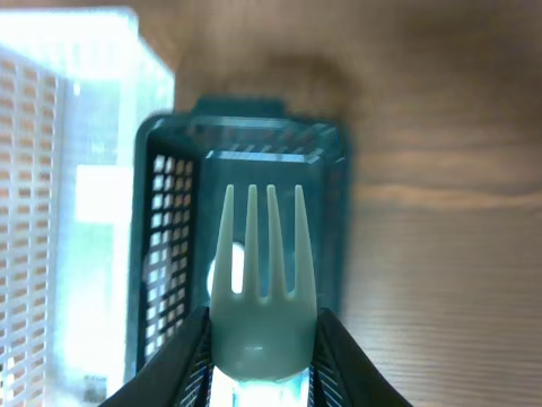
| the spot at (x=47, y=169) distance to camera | 293mm |
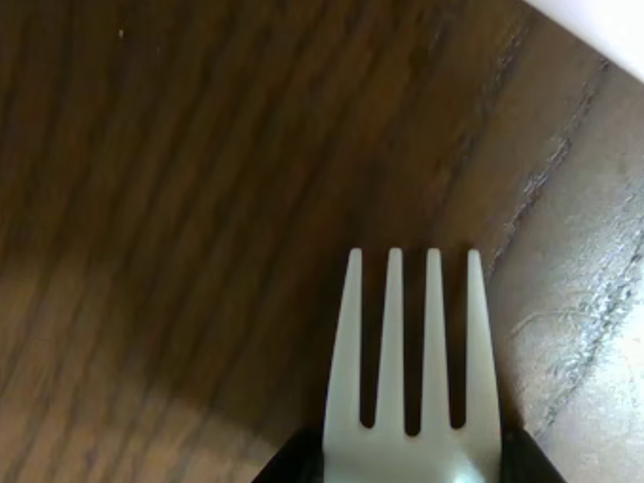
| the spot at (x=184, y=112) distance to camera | 78mm |
